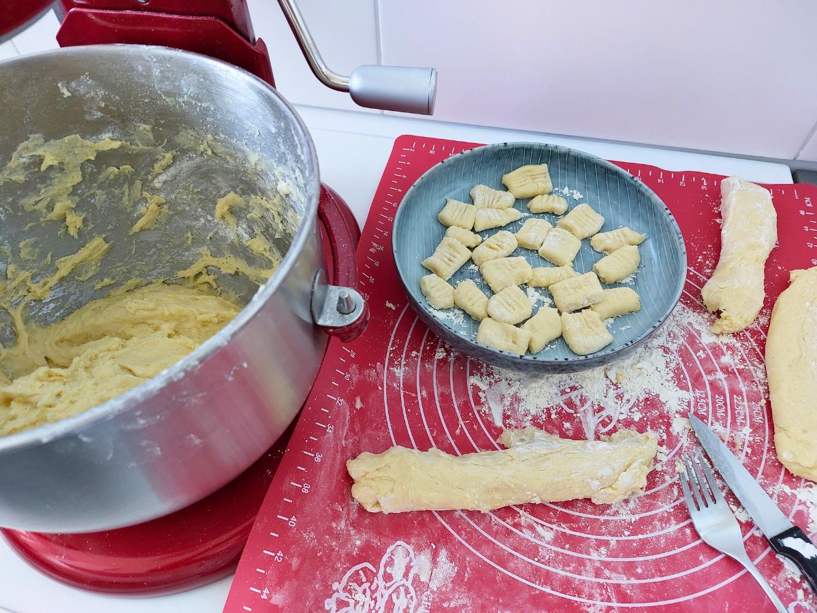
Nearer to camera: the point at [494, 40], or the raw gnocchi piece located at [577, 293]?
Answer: The raw gnocchi piece located at [577, 293] is nearer.
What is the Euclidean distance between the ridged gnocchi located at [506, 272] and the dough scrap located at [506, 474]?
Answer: The distance is about 0.151 metres.
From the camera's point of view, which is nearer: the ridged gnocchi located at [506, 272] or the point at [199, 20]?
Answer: The point at [199, 20].
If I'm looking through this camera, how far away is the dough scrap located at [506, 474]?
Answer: Around 0.438 metres.
